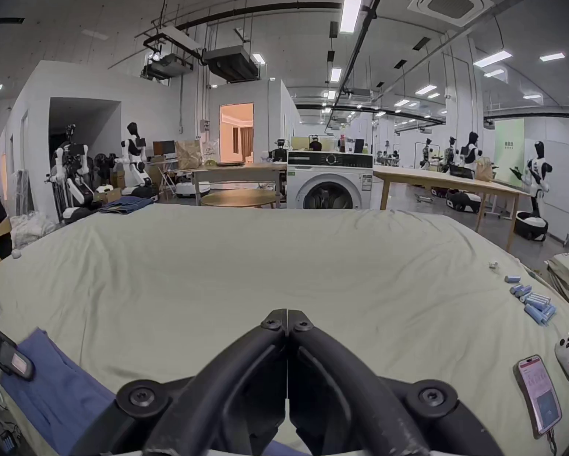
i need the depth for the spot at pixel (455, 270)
Roughly 432 millimetres.
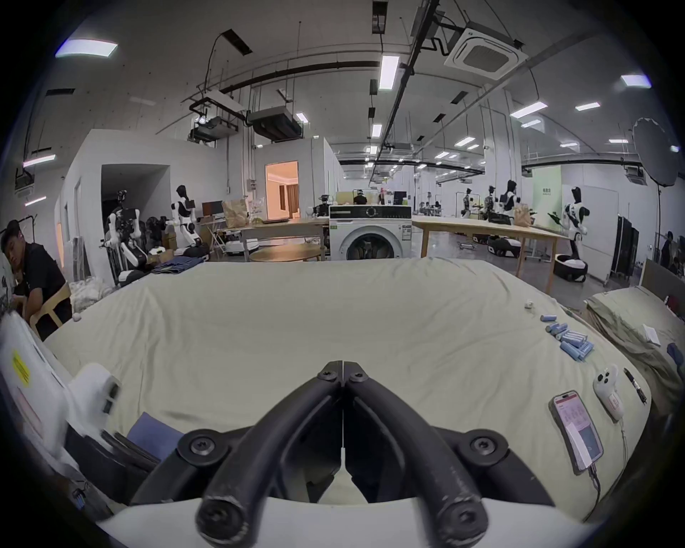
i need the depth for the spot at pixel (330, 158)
Roughly 6547 millimetres.
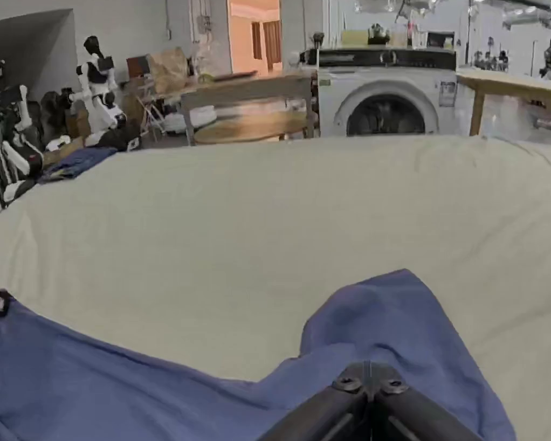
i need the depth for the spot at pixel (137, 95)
Roughly 4302 millimetres.
